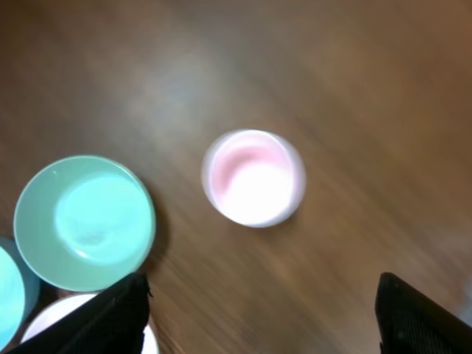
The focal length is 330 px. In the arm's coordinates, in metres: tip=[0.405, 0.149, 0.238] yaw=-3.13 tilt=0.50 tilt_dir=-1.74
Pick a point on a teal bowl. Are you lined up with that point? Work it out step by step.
Teal bowl: pixel (84, 217)
Going straight down, the gripper lands at: (239, 212)
Error right in the picture ≈ -0.155 m
Error up in the picture ≈ -0.005 m
Picture right, in the arm's axes = (cos(yaw), sin(yaw)) = (cos(-3.13), sin(-3.13)) = (-1.000, -0.012)
Picture up, in the arm's axes = (-sin(yaw), cos(yaw)) = (0.012, -1.000)
Move = error right * picture right + error up * picture up = -0.155 * (-1.000, -0.012) + (-0.005) * (0.012, -1.000) = (0.155, 0.007) m
New position = tip + move = (0.405, 0.149) + (0.155, 0.007) = (0.560, 0.156) m
Length of the move = sqrt(0.155^2 + 0.007^2) = 0.155 m
Lined up (within 0.02 m)? 0.155 >= 0.02, so no
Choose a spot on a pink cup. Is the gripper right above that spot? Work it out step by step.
Pink cup: pixel (251, 170)
Going straight down, the gripper lands at: (239, 212)
Error right in the picture ≈ 0.013 m
Error up in the picture ≈ 0.045 m
Picture right, in the arm's axes = (cos(yaw), sin(yaw)) = (cos(-3.13), sin(-3.13)) = (-1.000, -0.012)
Picture up, in the arm's axes = (-sin(yaw), cos(yaw)) = (0.012, -1.000)
Move = error right * picture right + error up * picture up = 0.013 * (-1.000, -0.012) + 0.045 * (0.012, -1.000) = (-0.012, -0.045) m
New position = tip + move = (0.405, 0.149) + (-0.012, -0.045) = (0.393, 0.104) m
Length of the move = sqrt((-0.012)^2 + (-0.045)^2) = 0.047 m
Lined up (within 0.02 m)? 0.047 >= 0.02, so no
